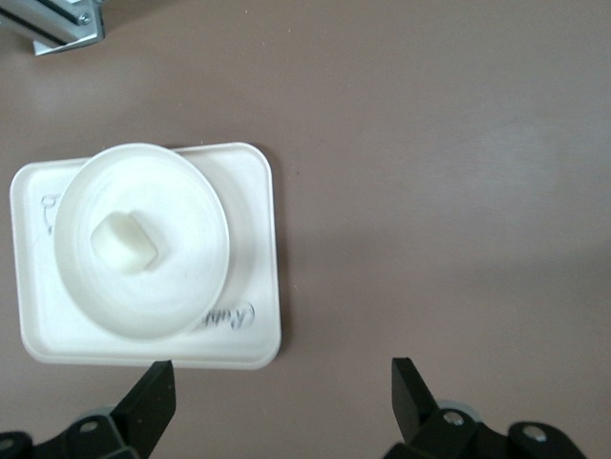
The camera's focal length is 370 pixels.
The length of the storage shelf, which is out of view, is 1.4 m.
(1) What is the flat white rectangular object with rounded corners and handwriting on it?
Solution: It appears to be a white tray.
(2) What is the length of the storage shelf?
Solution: The storage shelf is 1.4 m long.
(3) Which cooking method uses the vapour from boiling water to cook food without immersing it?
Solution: Steaming
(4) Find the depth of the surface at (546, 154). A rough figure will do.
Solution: It's about 31cm away.
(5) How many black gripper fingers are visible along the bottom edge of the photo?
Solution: Two
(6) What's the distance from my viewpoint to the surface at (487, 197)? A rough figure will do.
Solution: I'd estimate 32cm.
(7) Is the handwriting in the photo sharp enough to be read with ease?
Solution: No, the image is somewhat soft and the handwriting is difficult to read.
